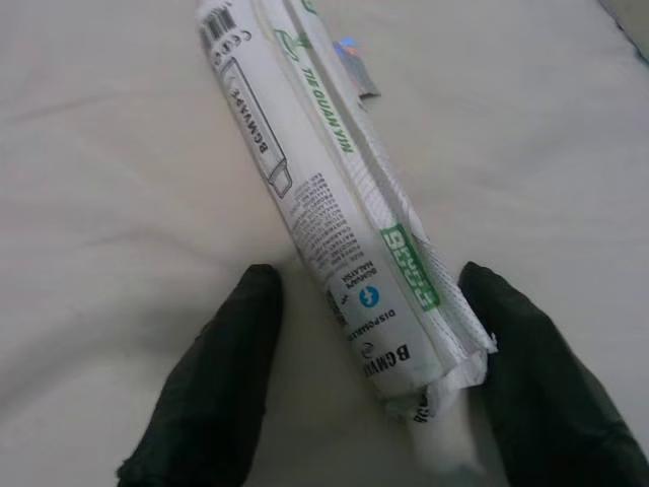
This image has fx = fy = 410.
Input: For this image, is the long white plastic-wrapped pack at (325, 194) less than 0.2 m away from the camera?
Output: Yes.
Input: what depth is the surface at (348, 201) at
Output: 0.095 m.
